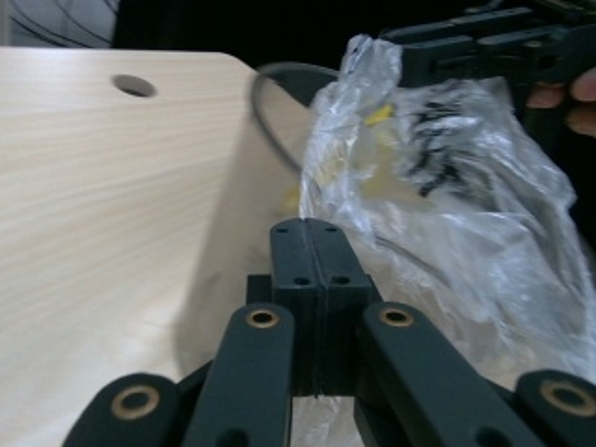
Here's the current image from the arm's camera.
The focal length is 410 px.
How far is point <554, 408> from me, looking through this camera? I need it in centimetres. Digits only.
5.6
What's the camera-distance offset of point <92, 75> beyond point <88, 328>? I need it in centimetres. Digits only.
20.3
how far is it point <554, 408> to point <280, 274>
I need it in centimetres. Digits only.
4.9
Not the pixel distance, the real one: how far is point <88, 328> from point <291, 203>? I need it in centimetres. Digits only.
15.7
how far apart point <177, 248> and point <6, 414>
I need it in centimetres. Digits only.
14.6
